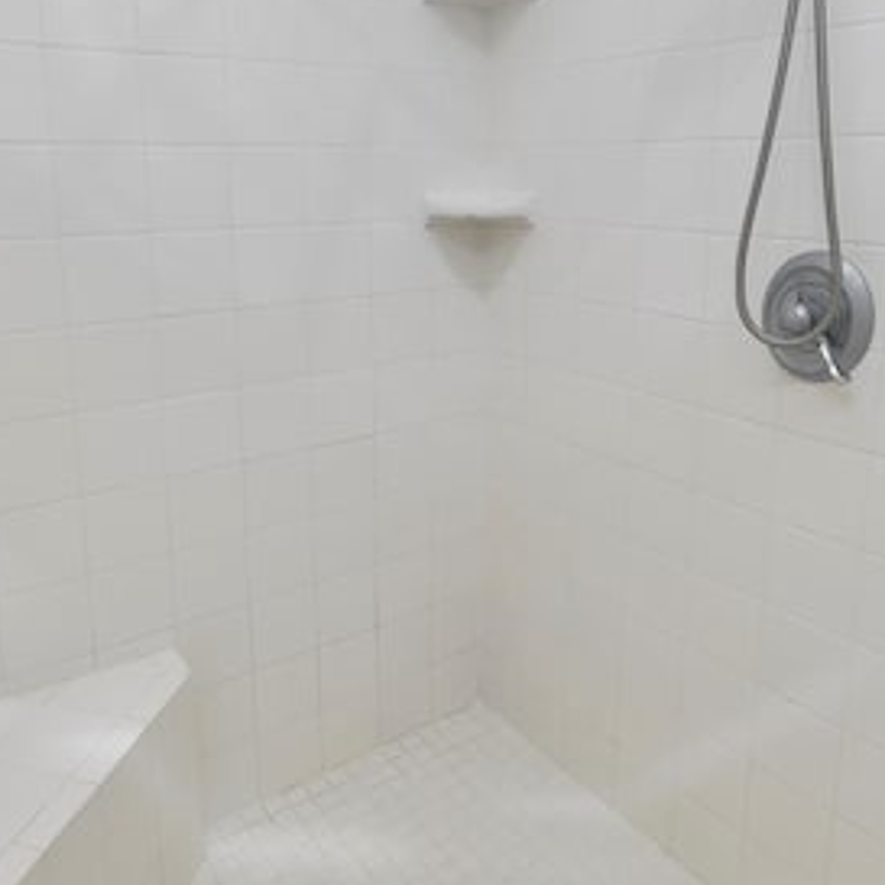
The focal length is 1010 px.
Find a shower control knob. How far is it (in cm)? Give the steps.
Position in the image: (805, 316)
Edge pixels: (802, 254), (834, 380)
Span in the image = sqrt((834 - 802)^2 + (380 - 254)^2) = 130 px
Physical span: about 17.2 cm
Depth = focal length * physical span / span in the image = 1010 * 17.2 / 130 = 133.6 cm
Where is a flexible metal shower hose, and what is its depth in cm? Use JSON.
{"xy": [821, 92], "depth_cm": 125.1}
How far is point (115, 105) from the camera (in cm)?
148.1
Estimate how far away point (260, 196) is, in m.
1.63
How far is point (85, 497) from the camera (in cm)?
154.1
